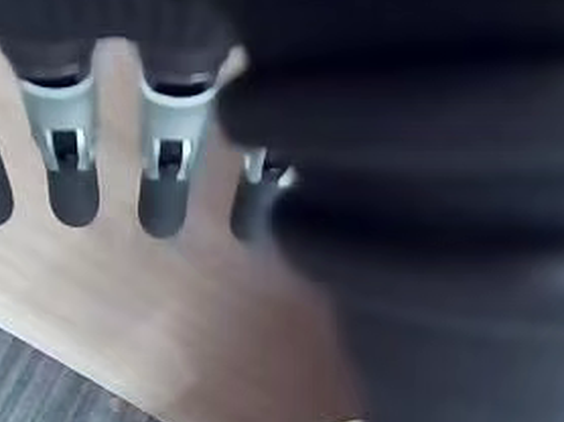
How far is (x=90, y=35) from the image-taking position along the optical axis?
0.07 metres

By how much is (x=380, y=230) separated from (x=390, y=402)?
0.082 feet

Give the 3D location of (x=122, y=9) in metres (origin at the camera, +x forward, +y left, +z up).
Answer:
(0.068, 0.017, 0.021)

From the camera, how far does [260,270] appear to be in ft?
2.27

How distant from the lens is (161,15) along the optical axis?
0.07m

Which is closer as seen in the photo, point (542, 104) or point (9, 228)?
point (542, 104)

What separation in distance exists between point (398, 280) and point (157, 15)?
37 millimetres

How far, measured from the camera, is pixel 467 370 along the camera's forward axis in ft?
0.23

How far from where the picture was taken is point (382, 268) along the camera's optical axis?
0.07 meters

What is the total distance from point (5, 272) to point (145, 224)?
1.339ft

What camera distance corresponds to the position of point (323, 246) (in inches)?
2.78

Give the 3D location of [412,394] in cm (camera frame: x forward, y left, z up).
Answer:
(7.5, -1.6, -2.2)

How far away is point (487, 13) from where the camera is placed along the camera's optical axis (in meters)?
0.06

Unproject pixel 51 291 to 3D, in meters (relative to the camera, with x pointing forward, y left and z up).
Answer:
(0.531, 0.209, -0.069)

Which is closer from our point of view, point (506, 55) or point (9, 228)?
point (506, 55)

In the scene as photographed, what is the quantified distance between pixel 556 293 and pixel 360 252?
0.02m

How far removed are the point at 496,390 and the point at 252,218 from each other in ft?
0.24

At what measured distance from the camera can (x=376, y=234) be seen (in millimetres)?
68

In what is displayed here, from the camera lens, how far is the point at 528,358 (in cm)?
6.7
